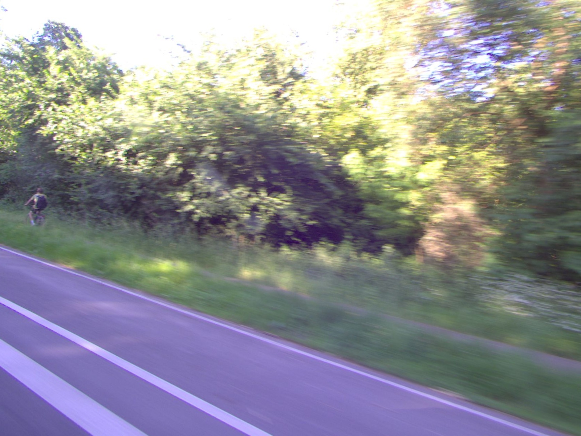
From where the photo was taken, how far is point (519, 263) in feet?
35.0

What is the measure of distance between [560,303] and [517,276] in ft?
3.39

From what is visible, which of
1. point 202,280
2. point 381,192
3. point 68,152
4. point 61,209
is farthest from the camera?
point 61,209

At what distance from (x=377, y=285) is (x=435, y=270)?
1.59 meters

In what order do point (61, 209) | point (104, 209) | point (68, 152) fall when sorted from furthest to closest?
point (61, 209), point (104, 209), point (68, 152)

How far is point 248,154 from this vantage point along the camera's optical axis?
35.8ft

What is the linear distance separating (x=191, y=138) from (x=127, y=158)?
6.37 metres

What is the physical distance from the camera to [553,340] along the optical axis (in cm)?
658

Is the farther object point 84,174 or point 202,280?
point 84,174

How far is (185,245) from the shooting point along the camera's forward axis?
12.5 metres

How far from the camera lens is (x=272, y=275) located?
10.5m

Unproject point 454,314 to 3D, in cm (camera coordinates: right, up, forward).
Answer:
(362, -206, 782)

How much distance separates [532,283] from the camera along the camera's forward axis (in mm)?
8406

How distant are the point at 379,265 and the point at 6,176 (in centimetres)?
2380

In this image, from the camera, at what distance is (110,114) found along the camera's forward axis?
15.3m

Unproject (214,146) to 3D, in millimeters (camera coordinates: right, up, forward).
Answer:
(-2480, 2221, 11751)

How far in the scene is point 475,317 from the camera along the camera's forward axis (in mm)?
7788

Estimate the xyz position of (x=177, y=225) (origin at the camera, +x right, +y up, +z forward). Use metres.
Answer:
(-4.57, -0.28, 14.56)

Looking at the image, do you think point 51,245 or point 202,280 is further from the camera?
point 51,245

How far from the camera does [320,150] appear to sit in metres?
13.0

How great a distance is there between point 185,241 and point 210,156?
12.7 ft

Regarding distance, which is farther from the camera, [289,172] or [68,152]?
[68,152]

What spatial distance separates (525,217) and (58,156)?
19364 millimetres
